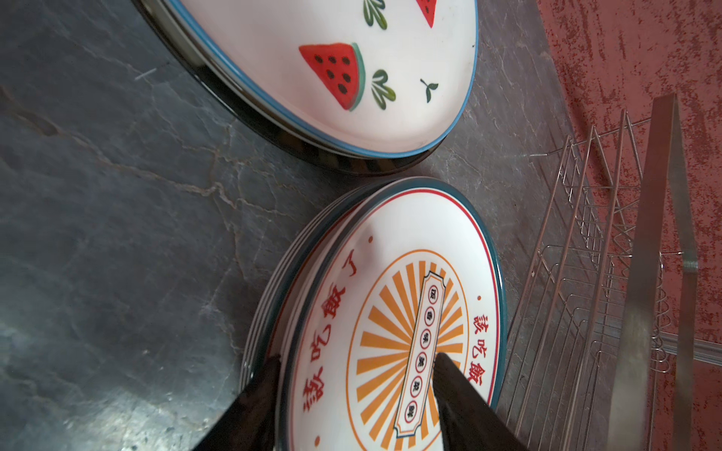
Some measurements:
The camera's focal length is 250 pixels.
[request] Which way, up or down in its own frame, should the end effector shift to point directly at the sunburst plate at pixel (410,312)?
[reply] Down
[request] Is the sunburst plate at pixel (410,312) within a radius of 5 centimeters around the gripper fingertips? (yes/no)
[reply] No
